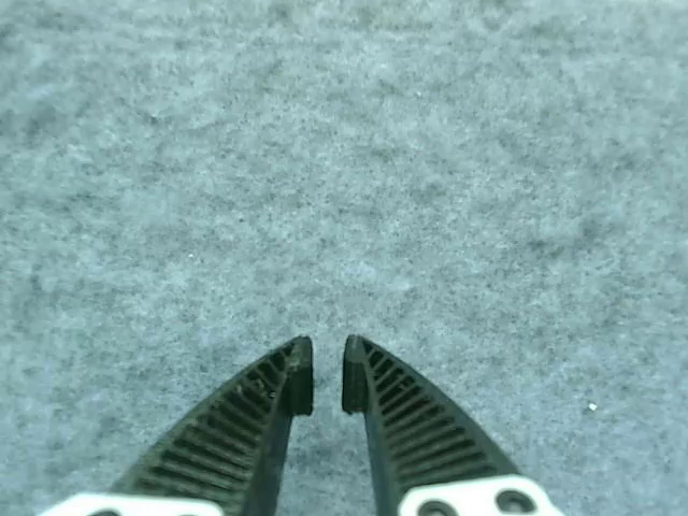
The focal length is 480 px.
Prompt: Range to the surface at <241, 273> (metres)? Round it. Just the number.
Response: 0.15

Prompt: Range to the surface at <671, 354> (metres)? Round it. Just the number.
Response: 0.15

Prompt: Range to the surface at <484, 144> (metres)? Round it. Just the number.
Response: 0.16

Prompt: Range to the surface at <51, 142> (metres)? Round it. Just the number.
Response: 0.16

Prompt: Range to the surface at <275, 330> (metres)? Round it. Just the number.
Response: 0.15

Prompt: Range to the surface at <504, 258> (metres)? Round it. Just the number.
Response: 0.15

